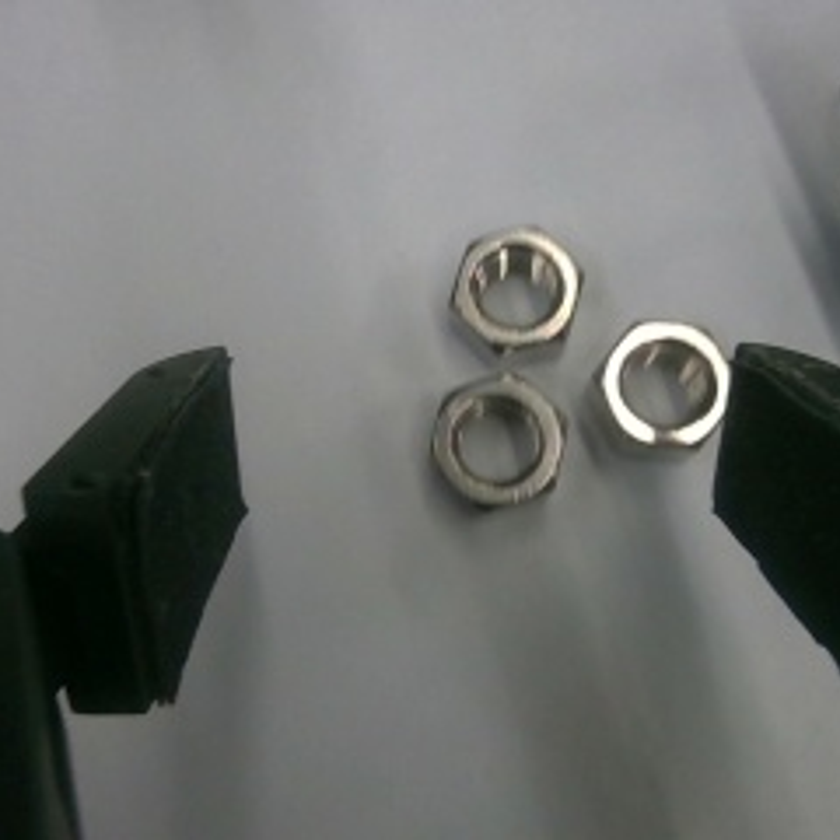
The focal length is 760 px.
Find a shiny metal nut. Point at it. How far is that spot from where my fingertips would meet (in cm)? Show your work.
Where the fingertips would meet: pixel (485, 478), depth ~ 11.2 cm
Shiny metal nut: pixel (502, 393), depth ~ 12.8 cm
Forward = object depth - fingertip depth = 12.8 - 11.2 = 1.6 cm
Right of the fingertips ~ 0.4 cm
Down from the fingertips ~ -1.3 cm
Total distance = sqrt(forward**2 + right**2 + down**2) = sqrt(1.6**2 + 0.4**2 + (-1.3)**2) = 2.1 cm
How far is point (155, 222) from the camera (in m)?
0.149
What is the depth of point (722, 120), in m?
0.144
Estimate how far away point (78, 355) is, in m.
0.144
